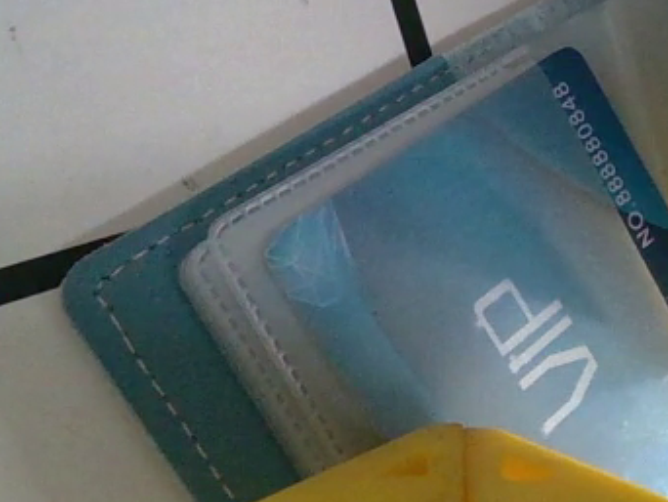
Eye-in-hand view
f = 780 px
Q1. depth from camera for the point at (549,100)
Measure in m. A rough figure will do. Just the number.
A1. 0.10

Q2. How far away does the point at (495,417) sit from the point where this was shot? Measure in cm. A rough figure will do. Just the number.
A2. 10

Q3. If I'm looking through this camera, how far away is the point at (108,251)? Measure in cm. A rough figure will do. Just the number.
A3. 9

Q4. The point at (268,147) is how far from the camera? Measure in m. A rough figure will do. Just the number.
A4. 0.10

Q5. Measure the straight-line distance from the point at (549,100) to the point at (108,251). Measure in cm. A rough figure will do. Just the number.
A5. 6

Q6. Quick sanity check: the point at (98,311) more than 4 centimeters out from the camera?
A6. yes

